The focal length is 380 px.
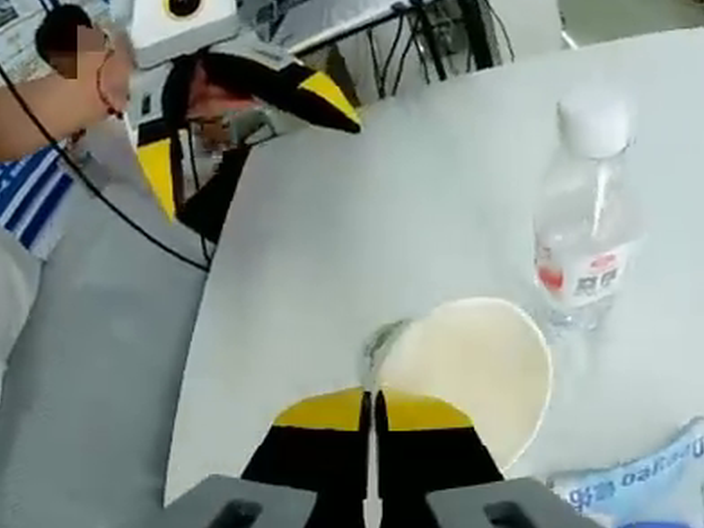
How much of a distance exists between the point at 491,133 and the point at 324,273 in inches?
9.69

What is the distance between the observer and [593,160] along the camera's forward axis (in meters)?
0.13

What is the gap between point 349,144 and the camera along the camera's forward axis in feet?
1.61

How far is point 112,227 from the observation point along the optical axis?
0.37 m

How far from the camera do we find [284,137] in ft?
1.89

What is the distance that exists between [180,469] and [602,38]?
274.3cm

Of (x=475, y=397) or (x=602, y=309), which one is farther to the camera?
(x=602, y=309)

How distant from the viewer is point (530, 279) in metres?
0.28

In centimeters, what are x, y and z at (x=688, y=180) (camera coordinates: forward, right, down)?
(25.0, 32.3, -6.7)

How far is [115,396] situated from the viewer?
304 mm

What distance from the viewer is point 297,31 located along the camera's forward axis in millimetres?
473

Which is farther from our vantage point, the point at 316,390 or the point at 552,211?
the point at 316,390

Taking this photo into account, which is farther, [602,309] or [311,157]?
[311,157]

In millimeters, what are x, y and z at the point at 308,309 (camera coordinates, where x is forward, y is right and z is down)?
(345, -40, 42)

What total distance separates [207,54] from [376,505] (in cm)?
33.5

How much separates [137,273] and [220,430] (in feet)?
0.64

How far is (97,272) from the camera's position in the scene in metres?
0.34

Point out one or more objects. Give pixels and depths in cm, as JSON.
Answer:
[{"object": "cup", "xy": [478, 370], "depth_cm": 12.0}]
